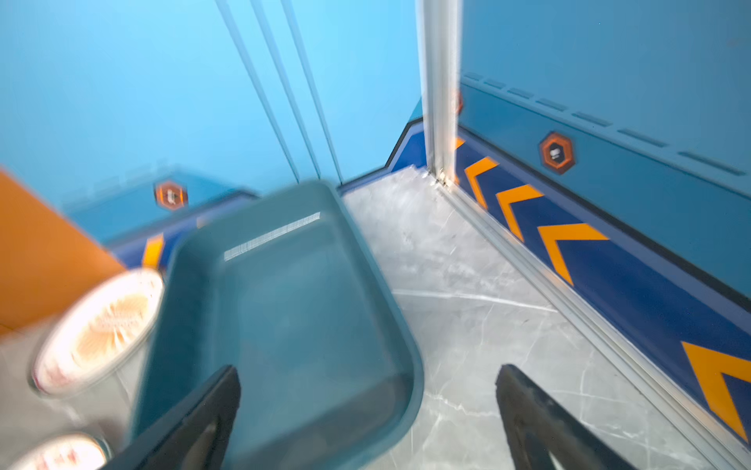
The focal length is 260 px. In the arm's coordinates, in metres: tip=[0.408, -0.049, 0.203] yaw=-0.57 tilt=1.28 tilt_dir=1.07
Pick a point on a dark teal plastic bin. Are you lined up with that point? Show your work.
Dark teal plastic bin: pixel (277, 302)
Where the gripper would land if lowered vertically: (416, 458)
Gap right in the image ~ -0.165 m
Gap up in the image ~ 0.161 m
Image right, in the arm's axes = (cos(yaw), sin(yaw)) = (cos(-0.57), sin(-0.57)) = (0.842, -0.540)
Image up, in the arm's axes = (-sin(yaw), cos(yaw)) = (0.540, 0.842)
Move = gap right * image right + gap up * image up = -0.165 * (0.842, -0.540) + 0.161 * (0.540, 0.842) = (-0.052, 0.225) m
Goal = tip + move = (0.408, -0.049) + (-0.052, 0.225) = (0.356, 0.176) m
Distance to move = sqrt((-0.052)**2 + 0.225**2) = 0.231 m
Lined up (within 0.02 m)? 0.231 >= 0.02, so no
